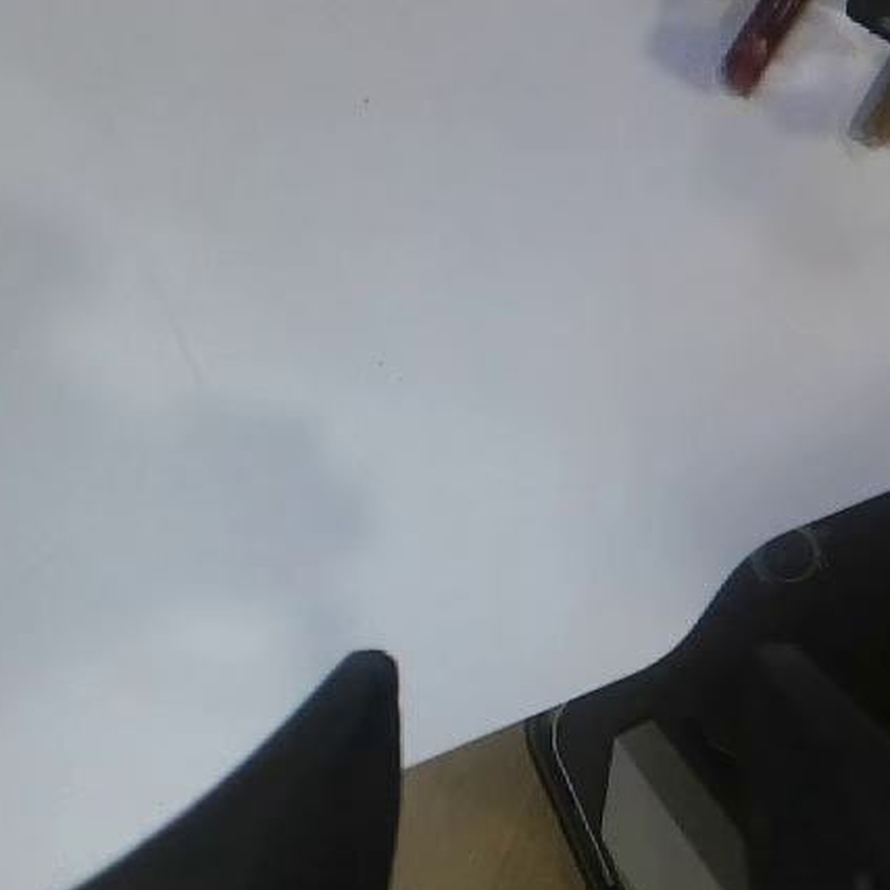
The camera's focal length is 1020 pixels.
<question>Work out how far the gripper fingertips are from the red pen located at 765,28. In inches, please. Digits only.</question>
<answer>11.7</answer>
